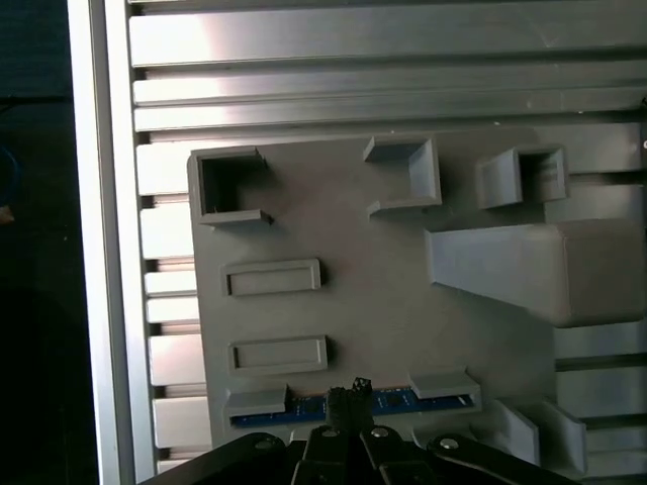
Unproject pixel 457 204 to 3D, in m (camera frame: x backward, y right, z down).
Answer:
(-0.245, 0.083, -0.027)

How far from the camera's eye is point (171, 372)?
0.249 m

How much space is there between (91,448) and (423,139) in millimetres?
1251

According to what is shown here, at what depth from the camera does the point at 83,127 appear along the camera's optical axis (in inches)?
9.67

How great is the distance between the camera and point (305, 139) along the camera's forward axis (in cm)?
24.9

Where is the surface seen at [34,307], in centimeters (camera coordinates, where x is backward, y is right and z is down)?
(-106.6, -77.3, 16.1)

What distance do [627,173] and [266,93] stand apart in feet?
0.780

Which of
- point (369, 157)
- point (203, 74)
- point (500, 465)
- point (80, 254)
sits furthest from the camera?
point (80, 254)

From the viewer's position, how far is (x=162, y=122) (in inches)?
9.76

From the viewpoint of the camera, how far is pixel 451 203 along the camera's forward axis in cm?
24.5

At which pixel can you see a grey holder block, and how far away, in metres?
[258,399], 0.230 metres

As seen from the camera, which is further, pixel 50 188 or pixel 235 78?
pixel 50 188

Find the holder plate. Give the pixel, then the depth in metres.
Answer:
[384,304], 0.245 metres

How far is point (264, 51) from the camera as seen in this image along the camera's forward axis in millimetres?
248

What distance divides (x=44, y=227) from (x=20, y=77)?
41.0cm

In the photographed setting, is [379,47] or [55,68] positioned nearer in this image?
[379,47]

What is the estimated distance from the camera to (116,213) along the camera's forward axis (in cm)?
24.9

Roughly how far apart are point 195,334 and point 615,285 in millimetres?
217

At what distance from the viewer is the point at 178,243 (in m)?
0.248
